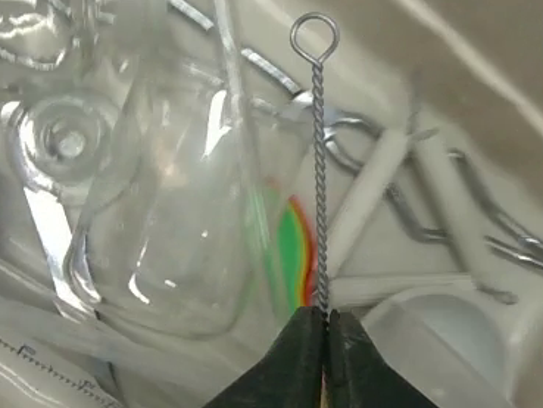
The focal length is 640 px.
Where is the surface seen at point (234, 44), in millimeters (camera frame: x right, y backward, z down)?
(-11, -216, -52)

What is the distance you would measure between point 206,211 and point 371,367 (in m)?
0.119

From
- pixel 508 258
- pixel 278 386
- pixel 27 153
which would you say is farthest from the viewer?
pixel 508 258

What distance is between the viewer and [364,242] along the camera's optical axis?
0.222 m

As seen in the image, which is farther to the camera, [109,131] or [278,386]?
[109,131]

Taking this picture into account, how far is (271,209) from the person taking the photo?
0.216 m

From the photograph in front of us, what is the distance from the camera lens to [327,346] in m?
0.118

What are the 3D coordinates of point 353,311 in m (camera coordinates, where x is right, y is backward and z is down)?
(0.029, -0.220, 0.038)

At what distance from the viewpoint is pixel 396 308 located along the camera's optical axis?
0.220 meters

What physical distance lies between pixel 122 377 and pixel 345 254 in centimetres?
8.4

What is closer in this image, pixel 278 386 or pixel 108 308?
pixel 278 386

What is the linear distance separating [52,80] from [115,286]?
67 mm

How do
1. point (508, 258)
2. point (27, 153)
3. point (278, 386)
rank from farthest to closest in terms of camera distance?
point (508, 258) → point (27, 153) → point (278, 386)

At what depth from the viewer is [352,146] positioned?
0.727 ft

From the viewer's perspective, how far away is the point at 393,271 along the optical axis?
223 millimetres

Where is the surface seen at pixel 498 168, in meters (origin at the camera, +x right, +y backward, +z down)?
(0.084, -0.230, -0.013)

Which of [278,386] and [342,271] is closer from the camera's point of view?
[278,386]

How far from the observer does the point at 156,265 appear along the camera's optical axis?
0.211m

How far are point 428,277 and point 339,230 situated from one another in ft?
0.126

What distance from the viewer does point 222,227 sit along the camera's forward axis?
21.3 centimetres

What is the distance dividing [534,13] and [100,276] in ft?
0.589

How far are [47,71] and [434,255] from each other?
142 millimetres

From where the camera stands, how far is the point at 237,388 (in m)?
0.095
